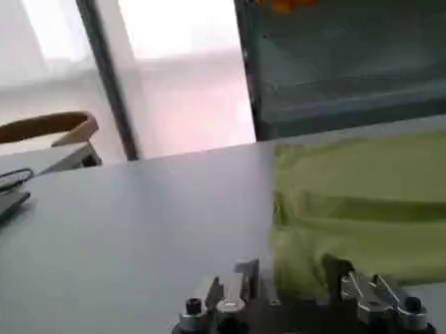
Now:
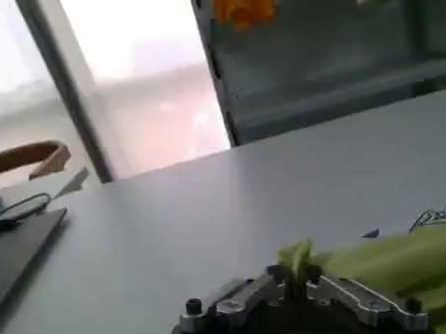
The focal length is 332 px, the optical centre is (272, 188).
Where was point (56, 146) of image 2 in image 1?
[86, 118]
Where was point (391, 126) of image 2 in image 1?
[435, 145]
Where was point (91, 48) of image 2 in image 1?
[132, 22]
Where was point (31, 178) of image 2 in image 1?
[53, 146]
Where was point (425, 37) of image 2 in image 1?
out of view
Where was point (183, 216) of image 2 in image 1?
[142, 228]
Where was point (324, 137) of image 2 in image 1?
[347, 148]
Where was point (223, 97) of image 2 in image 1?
[252, 87]
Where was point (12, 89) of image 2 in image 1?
[53, 56]
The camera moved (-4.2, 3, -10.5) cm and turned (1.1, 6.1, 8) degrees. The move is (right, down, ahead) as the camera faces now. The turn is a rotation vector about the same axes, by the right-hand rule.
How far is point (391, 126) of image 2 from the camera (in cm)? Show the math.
Match in image 1: (435, 145)
Lens distortion: small
With the camera's turn undone = (435, 145) rotated by (-1.1, -6.1, -8) degrees = (386, 134)
Shift in y = 134 - 126 = 8 px, too small to triangulate
Depth by eye ~ 53.4 cm
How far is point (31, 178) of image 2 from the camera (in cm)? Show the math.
Match in image 1: (53, 146)
Lens distortion: small
With the camera's turn undone = (53, 146) rotated by (-1.1, -6.1, -8) degrees = (-5, 185)
Shift in x = -5 - 31 = -36 px
Pixels from centre = -5 - 272 = -277 px
Depth = (focal length * move right - pixels from centre * move ahead) / shift = (332 * (-4.2) - (-277) * (-10.5)) / (-36) = (-1394.4 - 2908.5) / (-36) = -4302.9 / (-36) = 119.5 cm
